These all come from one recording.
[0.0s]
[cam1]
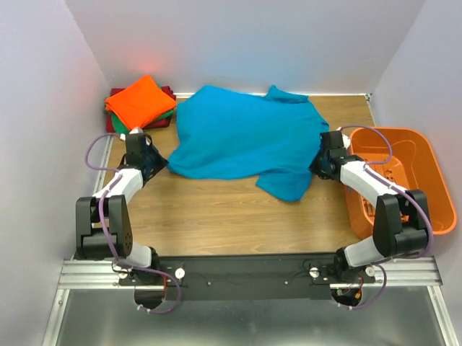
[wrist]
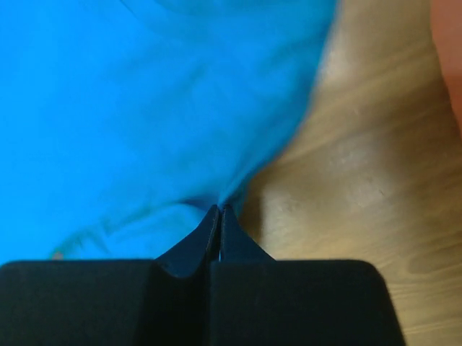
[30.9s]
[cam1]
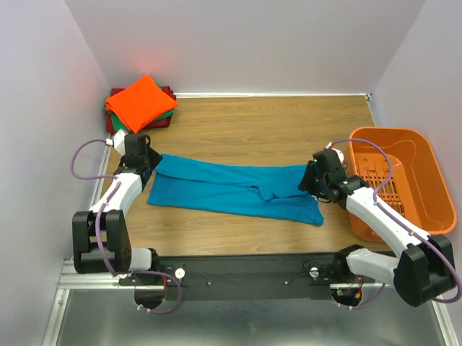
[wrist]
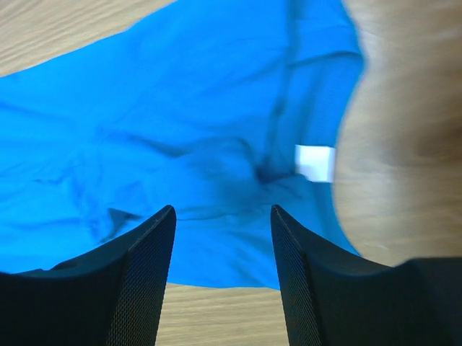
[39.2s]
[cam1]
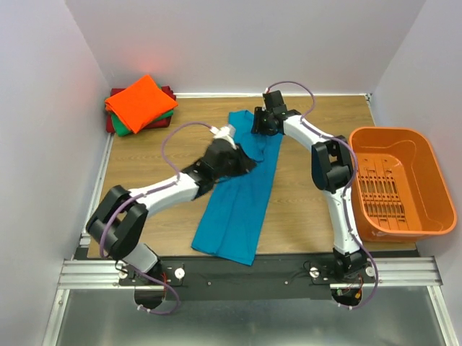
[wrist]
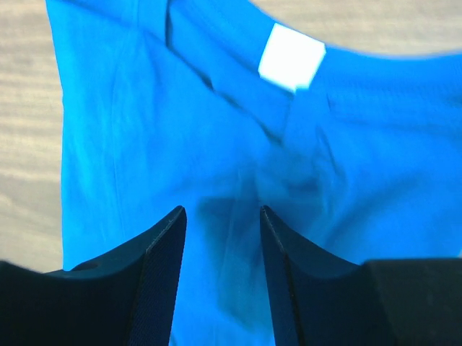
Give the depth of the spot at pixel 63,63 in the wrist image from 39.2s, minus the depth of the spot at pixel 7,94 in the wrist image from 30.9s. -2.9 inches
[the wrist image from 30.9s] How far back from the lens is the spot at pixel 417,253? 8.0 inches
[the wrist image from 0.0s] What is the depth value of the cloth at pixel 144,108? 7.7 inches
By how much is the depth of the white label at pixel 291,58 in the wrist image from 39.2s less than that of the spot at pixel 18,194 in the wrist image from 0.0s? 4.3 inches
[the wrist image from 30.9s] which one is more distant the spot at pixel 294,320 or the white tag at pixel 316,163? the white tag at pixel 316,163
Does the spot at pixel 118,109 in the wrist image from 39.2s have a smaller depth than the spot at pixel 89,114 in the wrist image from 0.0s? yep
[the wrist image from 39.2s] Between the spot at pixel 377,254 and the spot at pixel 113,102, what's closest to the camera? the spot at pixel 377,254
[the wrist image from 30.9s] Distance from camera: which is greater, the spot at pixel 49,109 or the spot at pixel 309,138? the spot at pixel 49,109
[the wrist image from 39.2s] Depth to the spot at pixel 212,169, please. 6.2 inches
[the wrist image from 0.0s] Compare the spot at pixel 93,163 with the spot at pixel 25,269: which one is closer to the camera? the spot at pixel 25,269
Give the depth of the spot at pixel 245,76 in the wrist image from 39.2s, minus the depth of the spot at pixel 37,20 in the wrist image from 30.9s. -3.4 inches
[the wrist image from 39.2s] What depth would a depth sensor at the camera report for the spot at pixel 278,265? 3.6 inches
